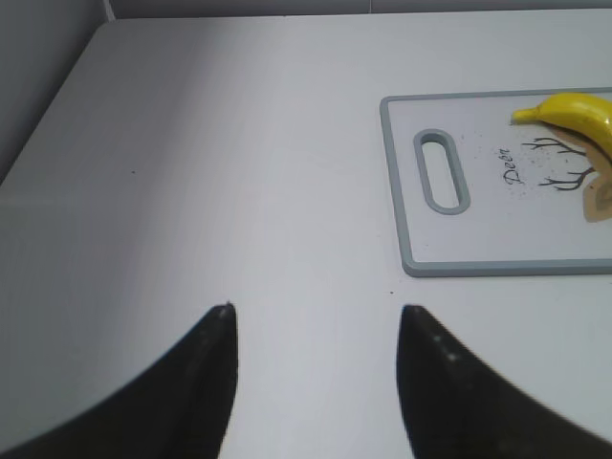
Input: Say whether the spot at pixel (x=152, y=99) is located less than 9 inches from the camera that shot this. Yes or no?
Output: no
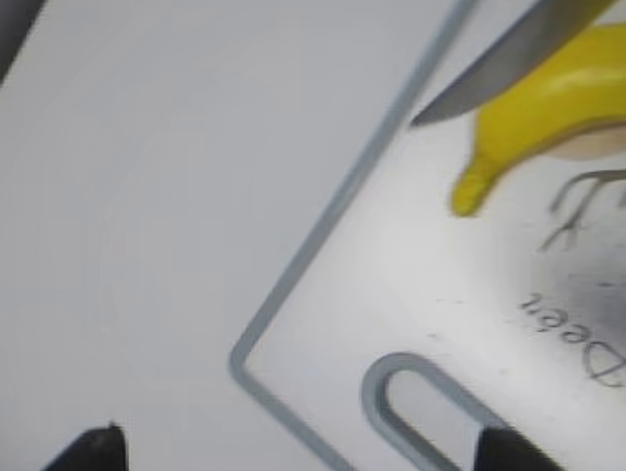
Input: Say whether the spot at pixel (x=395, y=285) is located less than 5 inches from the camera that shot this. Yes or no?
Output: no
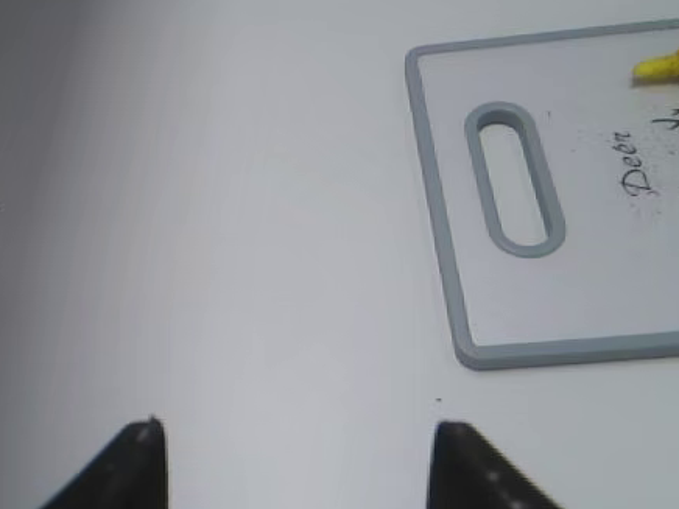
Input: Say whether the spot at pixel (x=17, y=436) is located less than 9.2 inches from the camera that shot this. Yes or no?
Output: no
